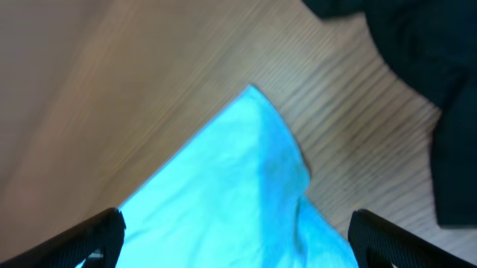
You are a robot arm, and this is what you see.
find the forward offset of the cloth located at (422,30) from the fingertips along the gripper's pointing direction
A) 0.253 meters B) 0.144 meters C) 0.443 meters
B
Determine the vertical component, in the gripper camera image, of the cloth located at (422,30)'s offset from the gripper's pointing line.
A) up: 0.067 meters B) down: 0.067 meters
A
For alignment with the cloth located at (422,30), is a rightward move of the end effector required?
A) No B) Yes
B
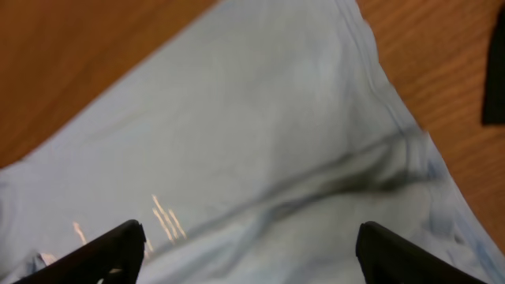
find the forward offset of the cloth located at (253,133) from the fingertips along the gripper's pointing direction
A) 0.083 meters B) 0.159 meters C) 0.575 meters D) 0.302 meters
B
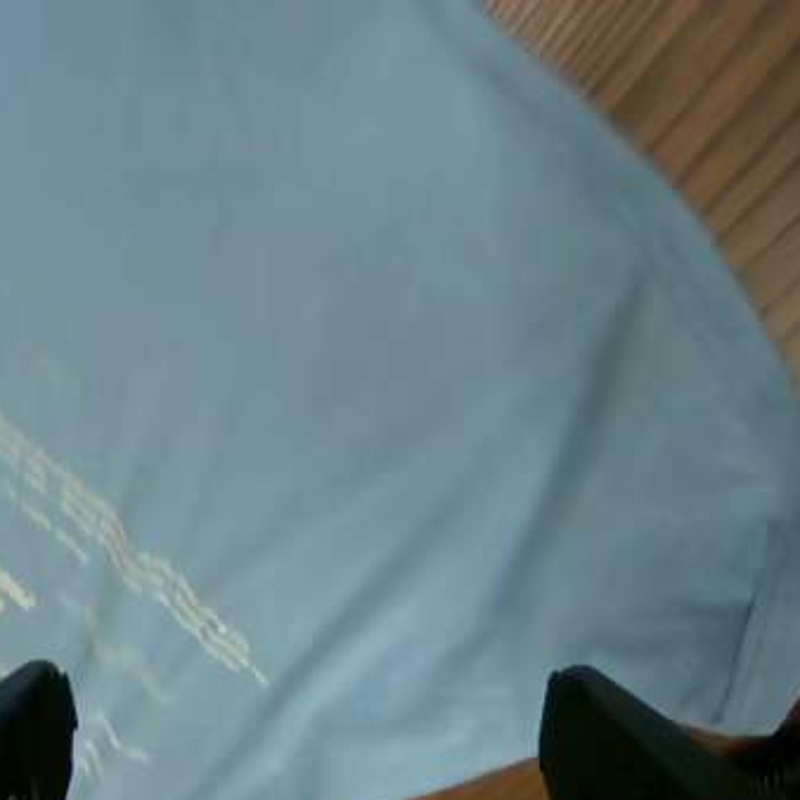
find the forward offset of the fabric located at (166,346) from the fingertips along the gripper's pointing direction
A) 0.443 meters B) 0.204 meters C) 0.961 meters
B
